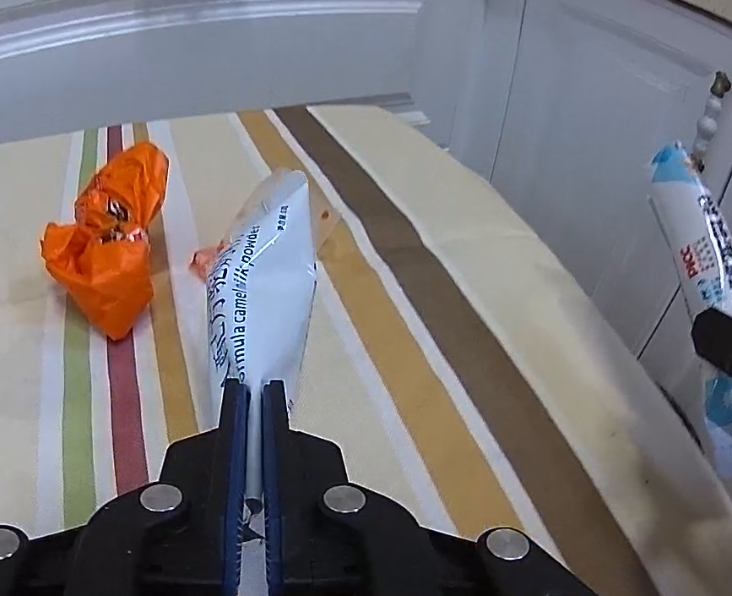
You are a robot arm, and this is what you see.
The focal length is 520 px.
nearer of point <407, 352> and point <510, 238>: point <407, 352>
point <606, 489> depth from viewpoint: 18.2 centimetres
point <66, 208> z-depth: 27.8 centimetres
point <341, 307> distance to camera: 24.2 centimetres
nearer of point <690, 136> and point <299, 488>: point <299, 488>
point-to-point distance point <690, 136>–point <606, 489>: 45.7 centimetres
